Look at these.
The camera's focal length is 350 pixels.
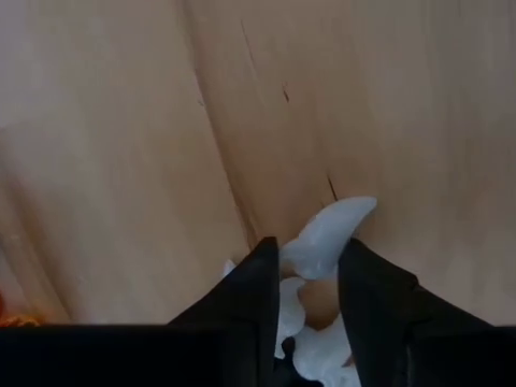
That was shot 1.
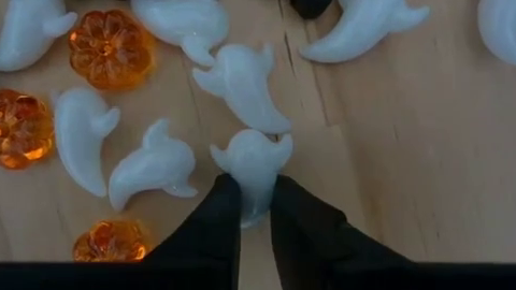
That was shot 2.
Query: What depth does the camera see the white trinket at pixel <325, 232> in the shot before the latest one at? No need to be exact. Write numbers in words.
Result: Eleven centimetres
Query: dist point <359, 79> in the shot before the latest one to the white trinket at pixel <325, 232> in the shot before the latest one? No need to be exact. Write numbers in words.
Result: Five centimetres
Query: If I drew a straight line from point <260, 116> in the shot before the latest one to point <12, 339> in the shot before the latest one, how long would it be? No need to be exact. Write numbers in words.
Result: Eight centimetres
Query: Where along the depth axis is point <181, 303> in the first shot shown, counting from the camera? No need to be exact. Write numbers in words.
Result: Thirteen centimetres
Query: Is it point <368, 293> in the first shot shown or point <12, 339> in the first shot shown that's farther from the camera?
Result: Point <368, 293> in the first shot shown
